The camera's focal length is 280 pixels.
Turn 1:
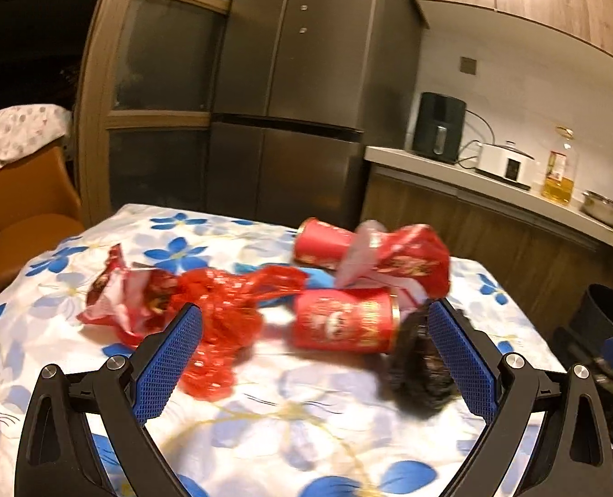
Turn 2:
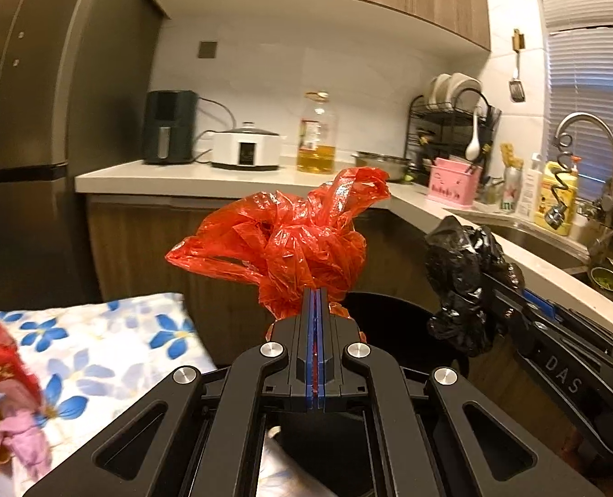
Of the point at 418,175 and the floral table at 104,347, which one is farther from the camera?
point at 418,175
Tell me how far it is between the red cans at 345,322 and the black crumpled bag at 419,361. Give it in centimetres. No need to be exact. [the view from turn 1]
7
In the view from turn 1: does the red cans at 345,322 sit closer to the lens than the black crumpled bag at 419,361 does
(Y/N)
N
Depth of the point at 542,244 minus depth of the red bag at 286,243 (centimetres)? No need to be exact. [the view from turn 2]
49
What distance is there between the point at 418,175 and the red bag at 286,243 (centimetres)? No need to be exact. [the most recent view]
126
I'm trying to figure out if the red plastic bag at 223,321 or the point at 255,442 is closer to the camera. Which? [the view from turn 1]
point at 255,442
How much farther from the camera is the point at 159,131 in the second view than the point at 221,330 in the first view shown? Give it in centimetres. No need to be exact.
66
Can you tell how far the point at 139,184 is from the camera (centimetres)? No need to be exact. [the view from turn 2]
67
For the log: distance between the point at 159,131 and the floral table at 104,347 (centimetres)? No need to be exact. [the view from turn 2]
84
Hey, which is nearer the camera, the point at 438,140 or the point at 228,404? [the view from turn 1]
point at 228,404
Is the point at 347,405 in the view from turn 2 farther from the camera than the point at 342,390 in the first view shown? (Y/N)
N
